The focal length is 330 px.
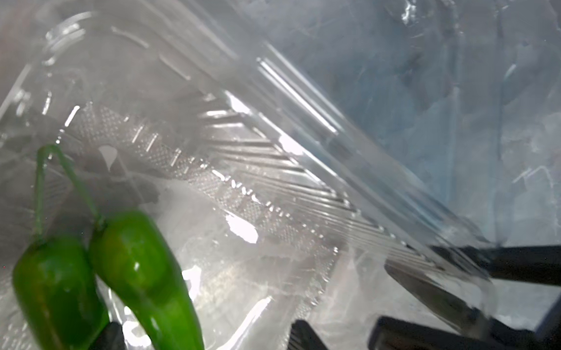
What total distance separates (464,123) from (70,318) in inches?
8.62

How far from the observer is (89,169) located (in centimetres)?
10.4

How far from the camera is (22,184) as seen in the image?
0.093m

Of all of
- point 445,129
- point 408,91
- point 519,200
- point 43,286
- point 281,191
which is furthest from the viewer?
point 519,200

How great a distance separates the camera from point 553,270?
155 millimetres

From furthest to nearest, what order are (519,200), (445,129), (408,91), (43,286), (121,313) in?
(519,200)
(445,129)
(408,91)
(121,313)
(43,286)

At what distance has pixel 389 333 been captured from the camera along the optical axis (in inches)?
5.12

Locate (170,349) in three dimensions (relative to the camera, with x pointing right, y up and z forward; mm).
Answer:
(-38, -56, 112)

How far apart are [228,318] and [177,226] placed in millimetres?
48

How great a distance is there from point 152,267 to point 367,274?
124 millimetres

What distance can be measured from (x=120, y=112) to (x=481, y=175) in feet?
0.714

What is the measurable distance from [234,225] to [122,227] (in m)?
0.051

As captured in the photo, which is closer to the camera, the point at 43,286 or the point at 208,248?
the point at 43,286

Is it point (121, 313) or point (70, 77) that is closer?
point (70, 77)

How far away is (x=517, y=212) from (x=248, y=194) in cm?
20.8

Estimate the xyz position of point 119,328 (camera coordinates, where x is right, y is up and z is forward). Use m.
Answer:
(-0.044, -0.039, 0.085)

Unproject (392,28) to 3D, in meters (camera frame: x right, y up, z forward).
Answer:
(0.052, 0.068, 0.173)

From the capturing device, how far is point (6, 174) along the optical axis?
0.294ft

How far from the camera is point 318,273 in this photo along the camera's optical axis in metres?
0.172

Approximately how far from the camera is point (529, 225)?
27.6 centimetres

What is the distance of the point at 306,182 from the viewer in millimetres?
159

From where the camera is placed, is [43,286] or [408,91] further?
[408,91]

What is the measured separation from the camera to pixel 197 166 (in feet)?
0.416
